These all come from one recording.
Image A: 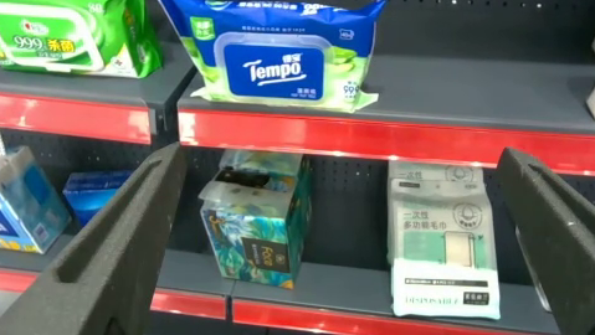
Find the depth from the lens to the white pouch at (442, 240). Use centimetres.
About 67.1 cm.

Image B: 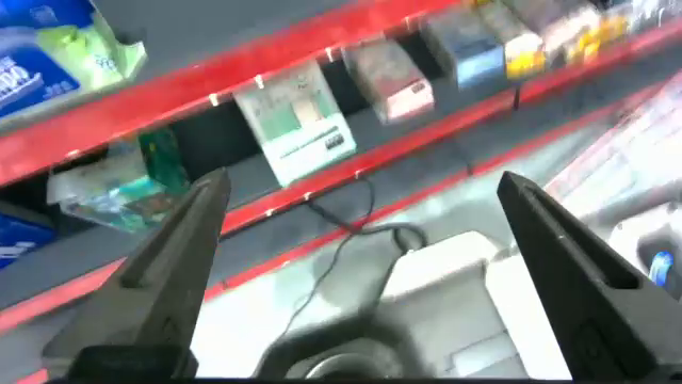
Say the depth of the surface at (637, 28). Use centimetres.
About 89.1 cm.

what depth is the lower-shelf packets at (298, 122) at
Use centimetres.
About 67.4 cm.

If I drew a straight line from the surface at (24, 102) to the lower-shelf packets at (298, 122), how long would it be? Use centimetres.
About 42.9 cm.

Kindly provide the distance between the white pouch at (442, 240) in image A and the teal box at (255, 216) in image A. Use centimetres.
About 31.7 cm.

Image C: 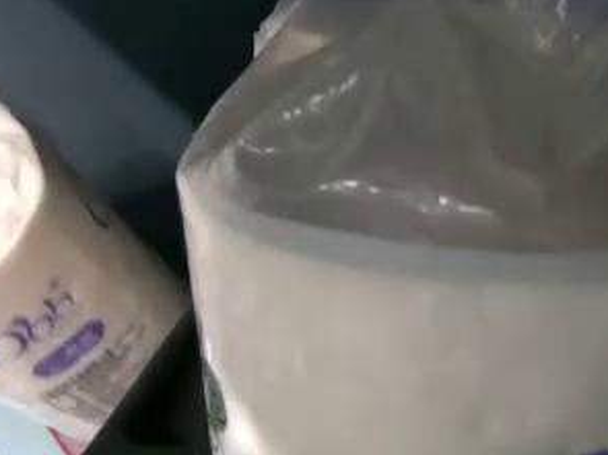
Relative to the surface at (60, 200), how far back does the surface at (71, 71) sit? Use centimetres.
About 25.9 cm.

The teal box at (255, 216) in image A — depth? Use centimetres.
About 59.0 cm.

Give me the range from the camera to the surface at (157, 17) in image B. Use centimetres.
About 35.4 cm.

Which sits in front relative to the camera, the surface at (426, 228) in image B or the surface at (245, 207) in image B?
The surface at (245, 207) in image B.

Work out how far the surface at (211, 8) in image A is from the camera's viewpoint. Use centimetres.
About 37.3 cm.

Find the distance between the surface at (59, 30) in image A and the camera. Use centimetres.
About 44.0 cm.

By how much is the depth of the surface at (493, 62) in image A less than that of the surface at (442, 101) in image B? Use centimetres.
29.1 cm.

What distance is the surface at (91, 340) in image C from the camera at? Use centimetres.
About 22.8 cm.

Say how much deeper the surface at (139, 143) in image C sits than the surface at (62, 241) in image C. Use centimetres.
About 21.4 cm.

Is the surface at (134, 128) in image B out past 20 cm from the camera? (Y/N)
Y.

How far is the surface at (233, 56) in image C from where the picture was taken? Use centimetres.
About 44.5 cm.

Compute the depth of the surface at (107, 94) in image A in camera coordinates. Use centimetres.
About 45.2 cm.

